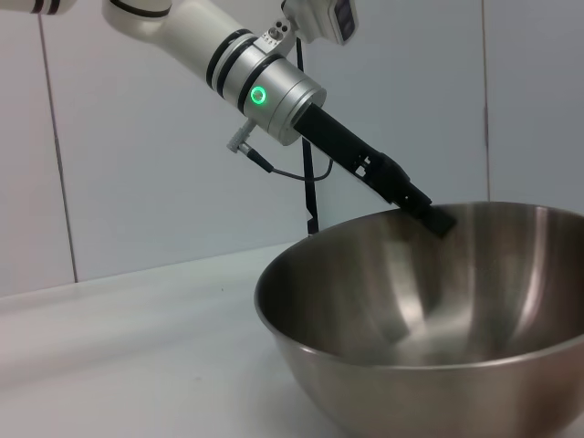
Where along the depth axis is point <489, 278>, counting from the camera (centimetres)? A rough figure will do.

41 centimetres

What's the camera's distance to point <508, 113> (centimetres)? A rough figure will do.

64 centimetres

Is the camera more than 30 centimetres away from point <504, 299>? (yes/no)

yes

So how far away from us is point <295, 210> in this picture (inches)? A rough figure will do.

40 inches

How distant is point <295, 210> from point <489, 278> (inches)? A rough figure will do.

24 inches

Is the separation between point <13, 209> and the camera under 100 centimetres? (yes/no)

yes

